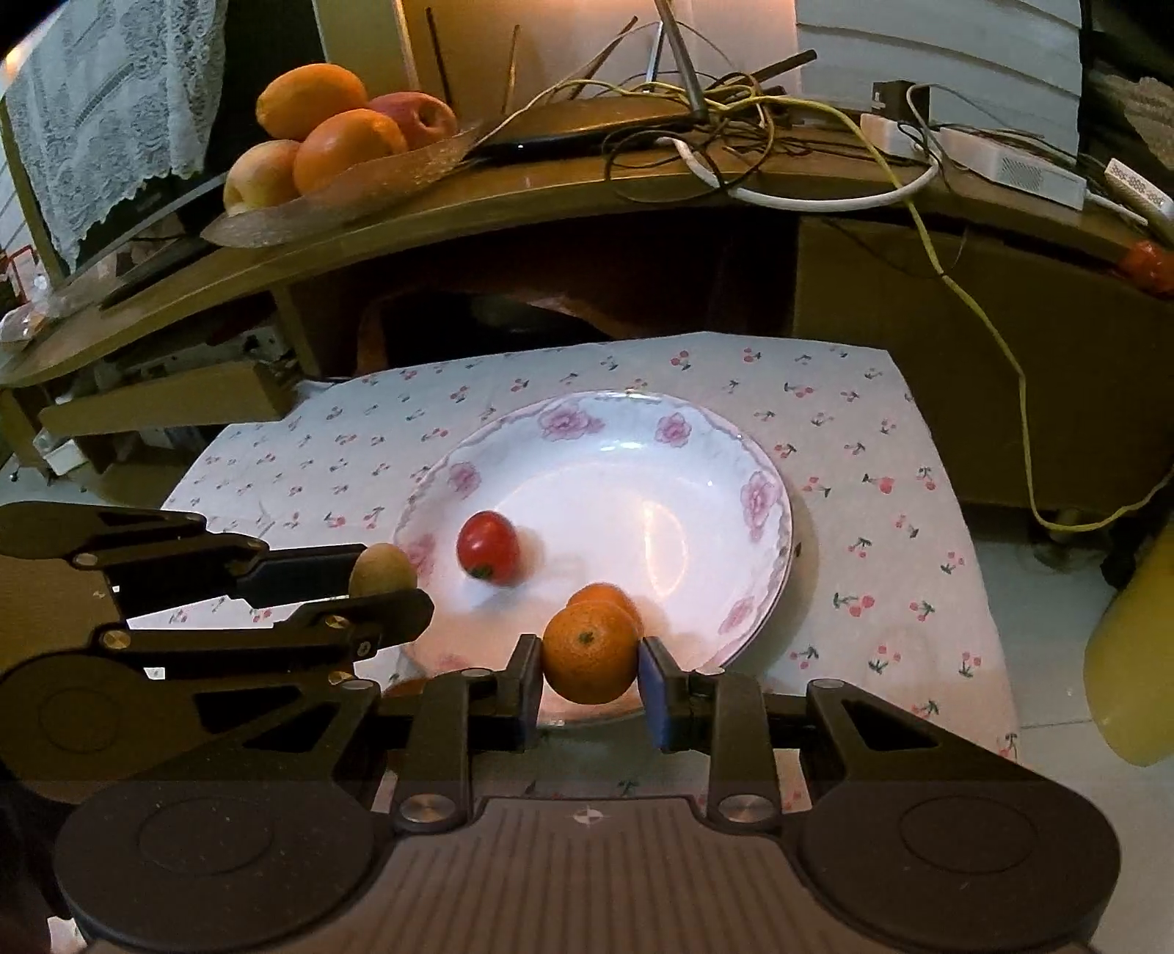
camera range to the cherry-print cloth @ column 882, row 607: 20.8 centimeters
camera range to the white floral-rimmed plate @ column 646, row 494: 26.4 centimeters
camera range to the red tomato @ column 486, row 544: 23.3 centimeters
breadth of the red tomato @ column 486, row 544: 2.9 centimeters
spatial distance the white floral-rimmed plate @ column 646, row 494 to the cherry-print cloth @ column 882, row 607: 12.3 centimeters
